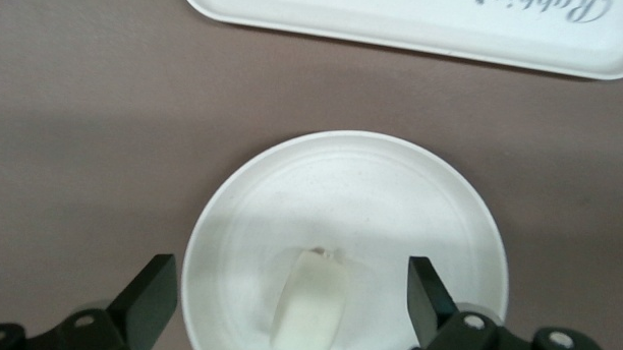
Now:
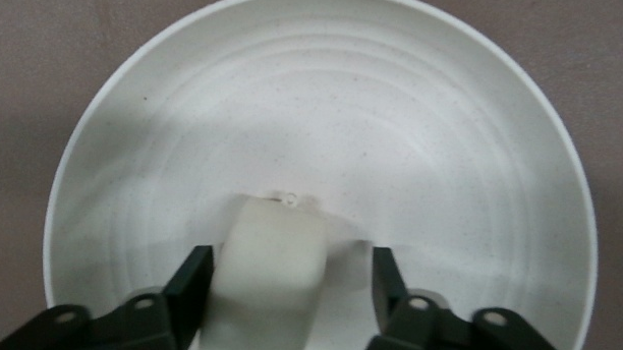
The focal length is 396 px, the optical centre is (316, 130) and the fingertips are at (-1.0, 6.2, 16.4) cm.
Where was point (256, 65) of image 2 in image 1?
[297, 169]
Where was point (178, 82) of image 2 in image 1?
[250, 184]
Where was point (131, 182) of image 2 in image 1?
[224, 246]
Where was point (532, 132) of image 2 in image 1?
[469, 205]
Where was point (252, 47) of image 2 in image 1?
[295, 160]
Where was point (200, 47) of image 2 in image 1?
[264, 165]
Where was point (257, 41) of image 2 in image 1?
[298, 157]
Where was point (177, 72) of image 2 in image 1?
[250, 180]
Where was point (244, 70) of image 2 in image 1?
[290, 173]
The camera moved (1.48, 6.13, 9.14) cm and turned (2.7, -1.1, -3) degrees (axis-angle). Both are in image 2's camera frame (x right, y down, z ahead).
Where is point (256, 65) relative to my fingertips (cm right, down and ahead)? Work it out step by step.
Match in image 1: (297, 169)
Lens distortion: small
Without the rotation = (297, 169) rotated by (-2.7, 1.1, 3) degrees = (302, 187)
Shift in y = 187 - 65 = 122 px
Pixels from centre = 187 - 130 = 57 px
Depth = (focal length × move down - pixels from centre × move ahead) / shift = (396 × 6.13 - 57 × 9.14) / 122 = (2427.48 - 520.98) / 122 = 1906.5 / 122 = 15.6 cm
Right of the camera = (x - centre x) × depth / focal length = (256 - 316) × 15.6 / 396 = -2.4 cm
Down from the camera = (y - centre y) × depth / focal length = (65 - 130) × 15.6 / 396 = -2.6 cm
From the fingertips = (right, down, depth) - fingertips = (-2.4, -2.6, 15.6) - (-1.0, 6.2, 16.4) = (-1.4, -8.8, -0.8) cm
If I closed now, would that point be between the fingertips? no
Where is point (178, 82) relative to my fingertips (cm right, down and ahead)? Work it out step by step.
Match in image 1: (250, 184)
Lens distortion: small
Without the rotation = (250, 184) rotated by (-2.7, 1.1, 3) degrees = (254, 200)
Shift in y = 200 - 82 = 118 px
Pixels from centre = 200 - 130 = 70 px
Depth = (focal length × move down - pixels from centre × move ahead) / shift = (396 × 6.13 - 70 × 9.14) / 118 = (2427.48 - 639.8) / 118 = 1787.68 / 118 = 15.1 cm
Right of the camera = (x - centre x) × depth / focal length = (178 - 316) × 15.1 / 396 = -5.3 cm
Down from the camera = (y - centre y) × depth / focal length = (82 - 130) × 15.1 / 396 = -1.8 cm
From the fingertips = (right, down, depth) - fingertips = (-5.3, -1.8, 15.1) - (-1.0, 6.2, 16.4) = (-4.3, -8.0, -1.3) cm
If I closed now, would that point be between the fingertips? no
